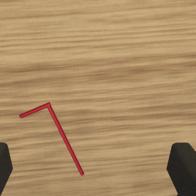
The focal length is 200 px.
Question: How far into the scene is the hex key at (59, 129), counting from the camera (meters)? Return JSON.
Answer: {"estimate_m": 0.190}

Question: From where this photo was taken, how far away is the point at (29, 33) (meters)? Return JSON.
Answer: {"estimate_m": 0.170}

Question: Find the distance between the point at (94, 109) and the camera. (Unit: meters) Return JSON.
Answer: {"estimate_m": 0.193}

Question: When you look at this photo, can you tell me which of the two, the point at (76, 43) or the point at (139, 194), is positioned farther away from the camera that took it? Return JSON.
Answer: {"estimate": "point at (139, 194)"}

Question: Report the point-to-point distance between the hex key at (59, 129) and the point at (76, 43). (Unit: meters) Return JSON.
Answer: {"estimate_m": 0.082}

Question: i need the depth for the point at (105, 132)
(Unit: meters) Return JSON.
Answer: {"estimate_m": 0.200}

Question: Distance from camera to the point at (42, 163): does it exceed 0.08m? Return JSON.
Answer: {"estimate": true}

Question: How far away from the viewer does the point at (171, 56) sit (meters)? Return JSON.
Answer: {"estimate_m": 0.188}

